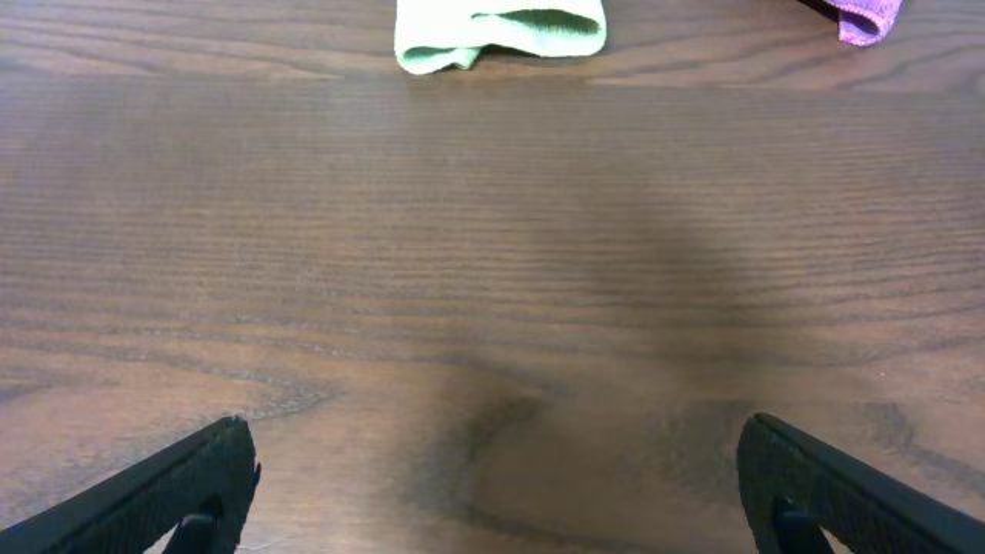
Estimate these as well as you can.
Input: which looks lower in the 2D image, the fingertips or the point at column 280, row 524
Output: the point at column 280, row 524
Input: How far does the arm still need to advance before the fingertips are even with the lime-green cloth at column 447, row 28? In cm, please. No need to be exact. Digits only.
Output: 23
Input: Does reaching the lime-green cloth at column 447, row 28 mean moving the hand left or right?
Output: left
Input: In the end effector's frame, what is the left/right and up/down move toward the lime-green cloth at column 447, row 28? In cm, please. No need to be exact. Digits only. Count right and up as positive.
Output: [-2, 8]
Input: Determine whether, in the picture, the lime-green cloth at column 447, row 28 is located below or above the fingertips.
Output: above
